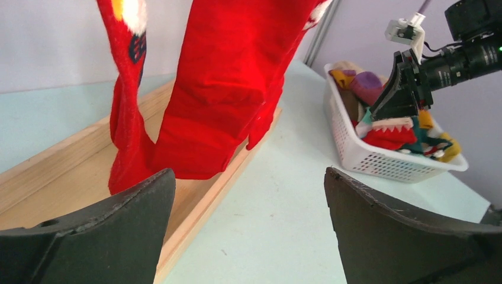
<question>Horizontally, relative to the white basket at [366, 159], is the sock at [122, 12] left or right in the picture?</question>
<answer>left</answer>
<question>Would getting the white basket at [366, 159] to the sock at [122, 12] involve moving it closer to the camera or farther from the camera?</question>
<answer>closer</answer>
<question>Taking the sock at [122, 12] as the starting point, is the white basket at [366, 159] up or down in the frame?</question>
<answer>down</answer>
